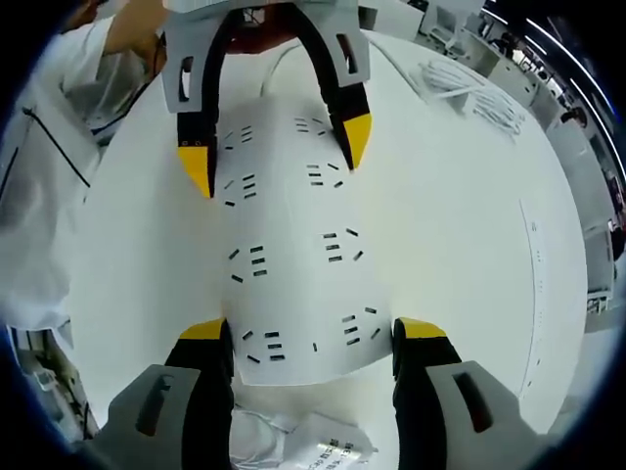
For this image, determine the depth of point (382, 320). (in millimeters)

102

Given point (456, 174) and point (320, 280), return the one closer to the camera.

point (320, 280)

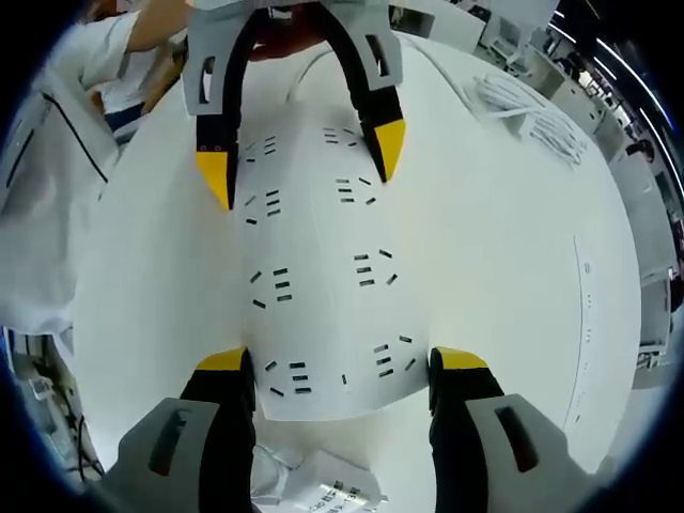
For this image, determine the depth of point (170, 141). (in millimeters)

167

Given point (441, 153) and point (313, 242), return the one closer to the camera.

point (313, 242)

